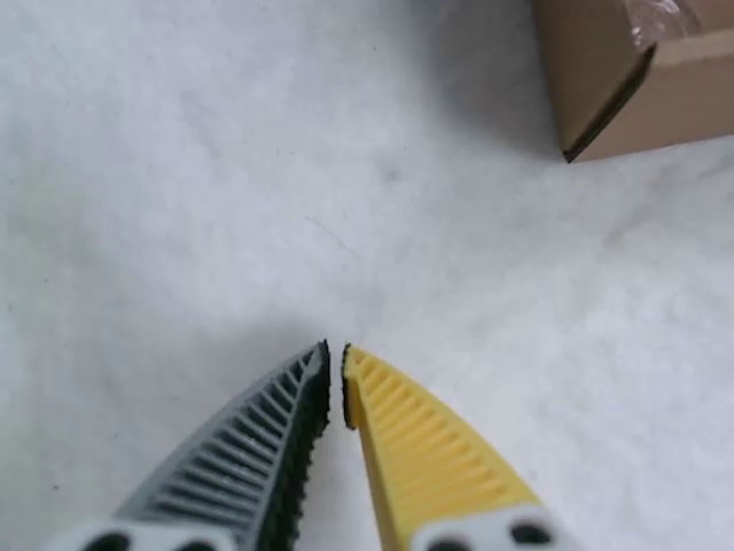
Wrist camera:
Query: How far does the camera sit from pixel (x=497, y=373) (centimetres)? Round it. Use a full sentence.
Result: Relative to the camera, pixel (x=497, y=373) sits at a depth of 16 cm.
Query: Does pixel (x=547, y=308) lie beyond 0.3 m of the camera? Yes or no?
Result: no
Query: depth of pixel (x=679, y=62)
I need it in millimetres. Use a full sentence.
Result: Pixel (x=679, y=62) lies at roughly 95 mm from the camera.
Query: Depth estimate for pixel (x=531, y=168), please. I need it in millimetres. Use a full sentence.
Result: The estimated depth of pixel (x=531, y=168) from the camera is 161 mm.
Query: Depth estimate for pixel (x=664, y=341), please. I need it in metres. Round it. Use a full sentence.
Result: Pixel (x=664, y=341) has a depth from the camera of 0.15 m.
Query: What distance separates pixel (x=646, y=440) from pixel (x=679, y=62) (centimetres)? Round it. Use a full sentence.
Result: The actual distance between pixel (x=646, y=440) and pixel (x=679, y=62) is close to 10 cm.
